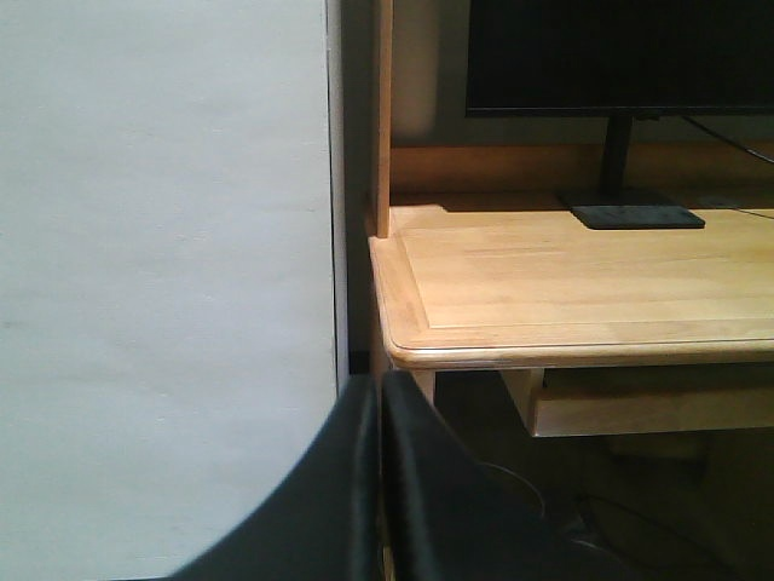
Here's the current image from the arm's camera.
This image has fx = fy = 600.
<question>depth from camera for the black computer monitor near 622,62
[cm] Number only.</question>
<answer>84.1</answer>
